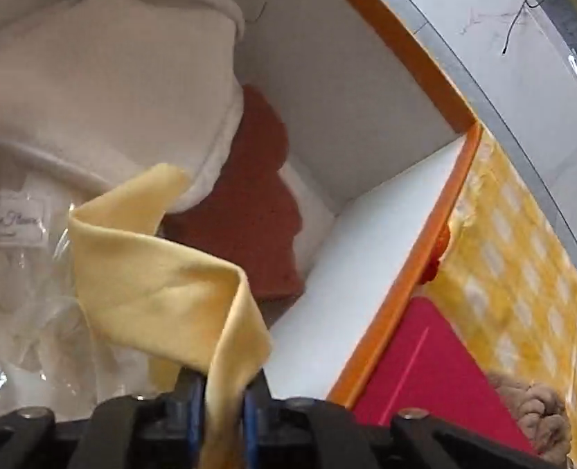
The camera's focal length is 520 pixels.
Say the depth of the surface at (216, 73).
It's about 23.4 centimetres away.
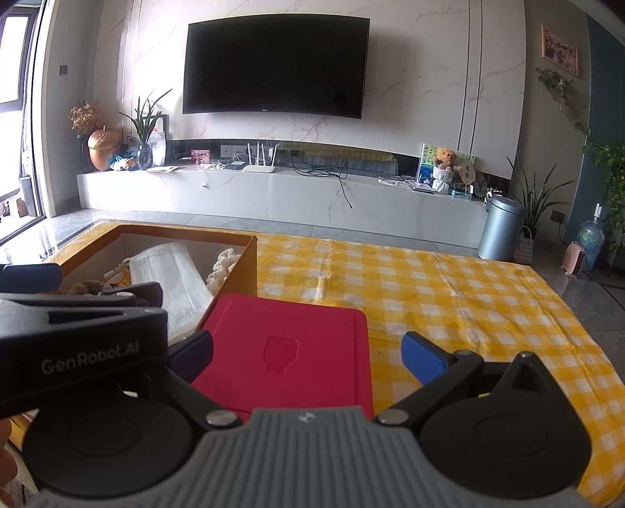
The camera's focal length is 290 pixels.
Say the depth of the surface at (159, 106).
It's about 169.4 centimetres away.
